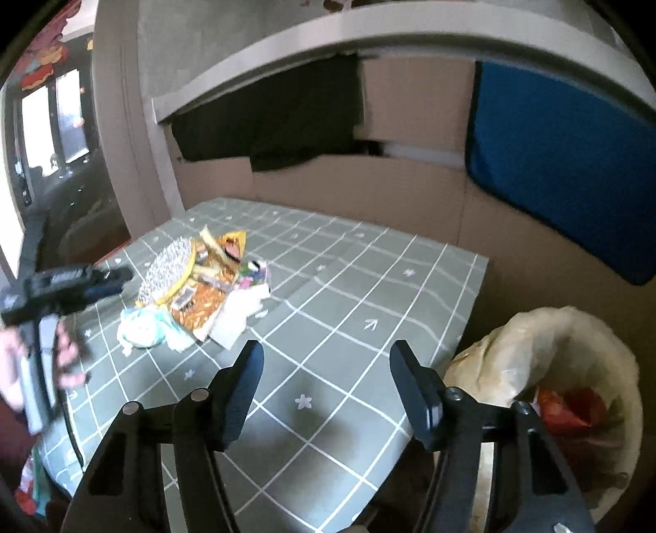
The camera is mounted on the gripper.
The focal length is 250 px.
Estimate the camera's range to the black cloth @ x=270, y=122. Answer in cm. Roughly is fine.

39

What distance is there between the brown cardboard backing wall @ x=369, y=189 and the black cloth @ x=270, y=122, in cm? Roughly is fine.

22

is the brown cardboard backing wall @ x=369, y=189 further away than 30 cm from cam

Yes

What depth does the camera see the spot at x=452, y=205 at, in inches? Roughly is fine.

12

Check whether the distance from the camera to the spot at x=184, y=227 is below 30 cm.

No

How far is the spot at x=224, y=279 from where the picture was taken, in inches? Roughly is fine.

9

